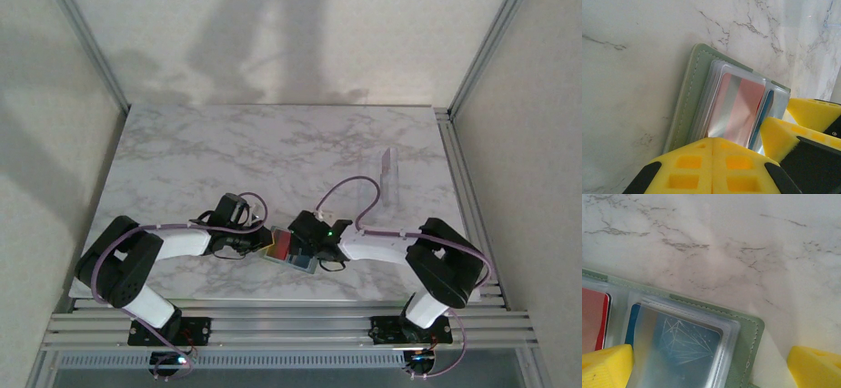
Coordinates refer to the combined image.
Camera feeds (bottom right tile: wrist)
> Gripper aimed at the card holder at column 745, row 340, within 1.7 inches? (yes/no)
Yes
> Exercise: find the lateral displacement from the fingertips to the teal card at column 679, row 345. (in inches)
Left 0.7 inches
